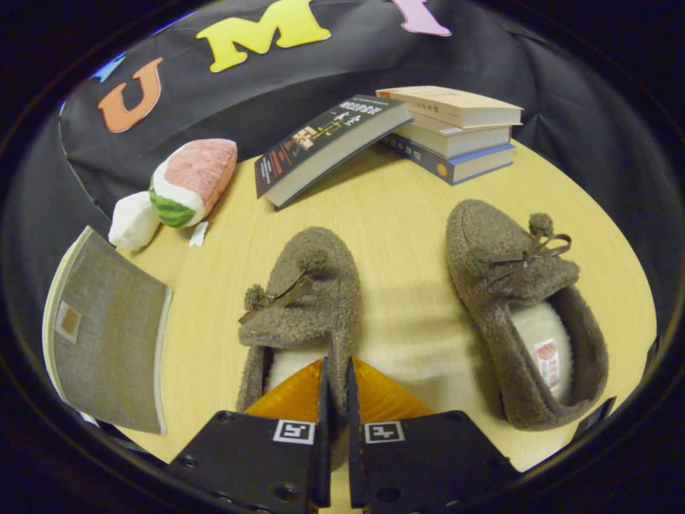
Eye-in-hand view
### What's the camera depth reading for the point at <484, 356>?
about 141 mm

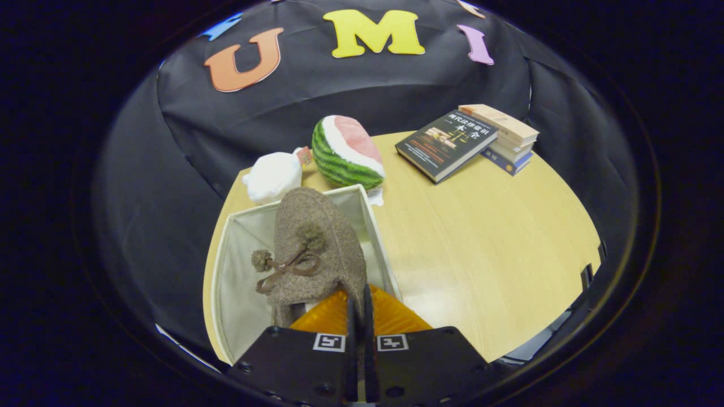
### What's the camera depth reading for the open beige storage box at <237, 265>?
about 188 mm

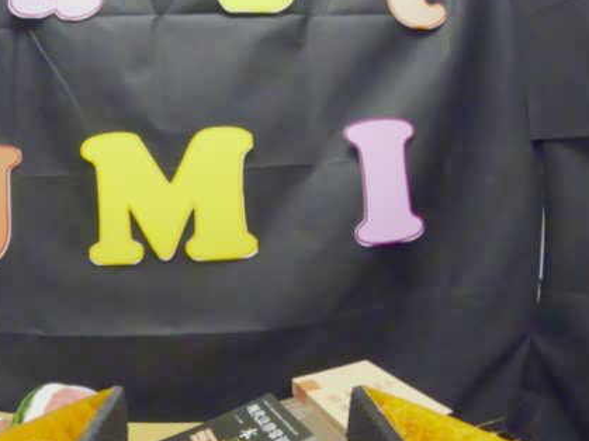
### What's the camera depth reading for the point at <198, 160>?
about 903 mm

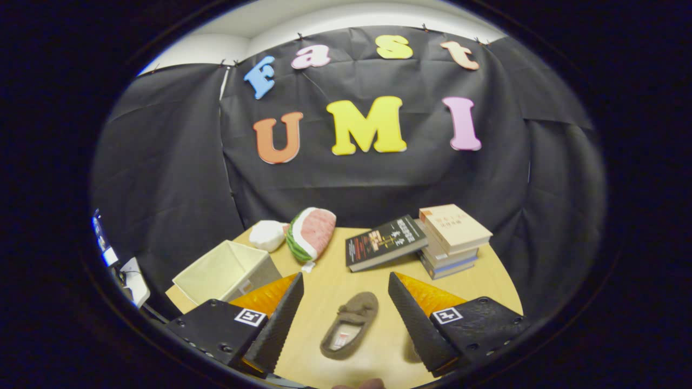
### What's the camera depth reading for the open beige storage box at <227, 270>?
about 399 mm

